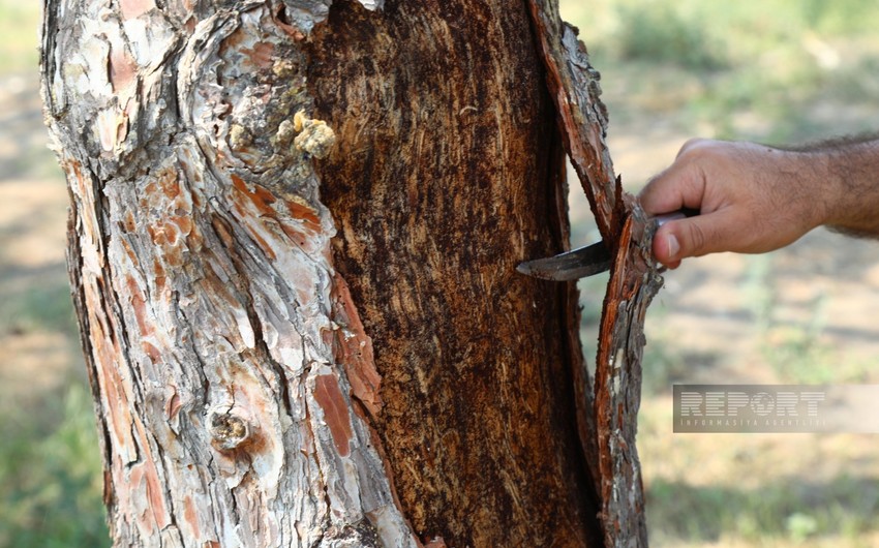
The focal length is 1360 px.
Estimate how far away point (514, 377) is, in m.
0.778
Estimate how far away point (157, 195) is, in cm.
68.5
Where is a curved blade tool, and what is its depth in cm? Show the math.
Location: (584, 256)
Edges: (522, 273), (698, 213)
Apparent span = √((698 − 522)² + (273 − 213)²) = 186 px
Actual span ≈ 10.5 cm
Depth = focal length × actual span / apparent span = 1360 × 10.5 / 186 = 76.8 cm
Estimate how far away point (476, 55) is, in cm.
72.7
